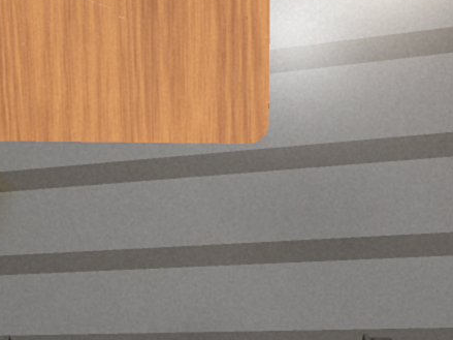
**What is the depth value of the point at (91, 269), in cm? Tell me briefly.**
Around 31.5 cm.

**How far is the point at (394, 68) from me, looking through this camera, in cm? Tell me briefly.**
It's about 27.2 cm away.

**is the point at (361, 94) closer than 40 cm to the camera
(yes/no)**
yes

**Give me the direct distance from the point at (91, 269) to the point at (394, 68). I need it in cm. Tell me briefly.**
I get 20.0 cm.

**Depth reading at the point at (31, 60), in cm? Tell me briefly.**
Its depth is about 30.2 cm.

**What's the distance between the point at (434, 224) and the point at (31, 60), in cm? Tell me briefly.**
Around 23.5 cm, point to point.

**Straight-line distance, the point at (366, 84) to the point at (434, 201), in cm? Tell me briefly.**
~6.8 cm

